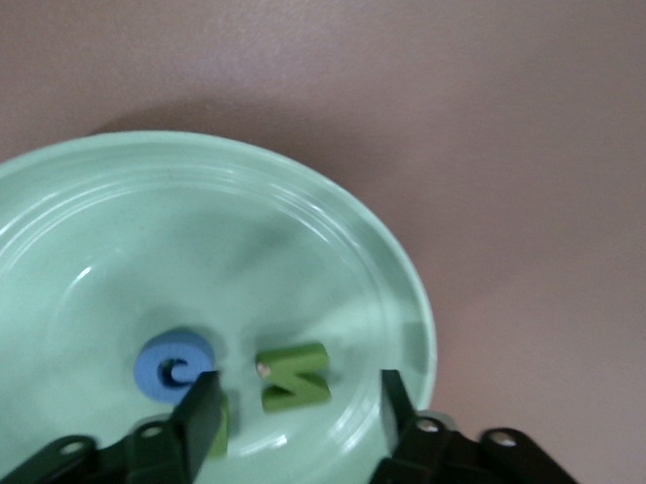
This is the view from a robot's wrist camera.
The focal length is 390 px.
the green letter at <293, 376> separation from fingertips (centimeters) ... 0.7
